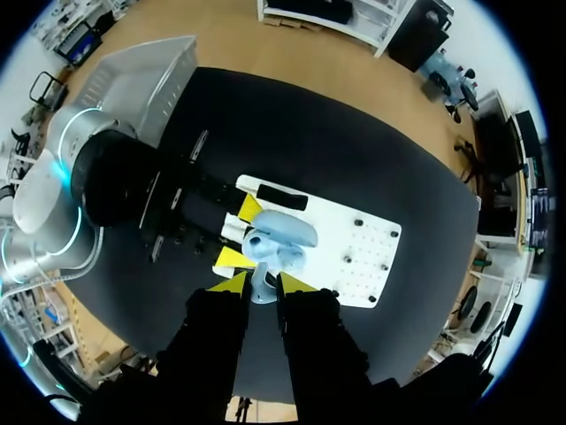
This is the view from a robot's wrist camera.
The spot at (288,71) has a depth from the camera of 107.0 centimeters.
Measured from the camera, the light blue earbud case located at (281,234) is 12.7 centimeters away.
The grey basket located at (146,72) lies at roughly 29.1 centimeters from the camera.
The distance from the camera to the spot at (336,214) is 27.7 centimeters.
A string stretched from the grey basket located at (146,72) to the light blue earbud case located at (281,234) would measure 49.8 centimeters.
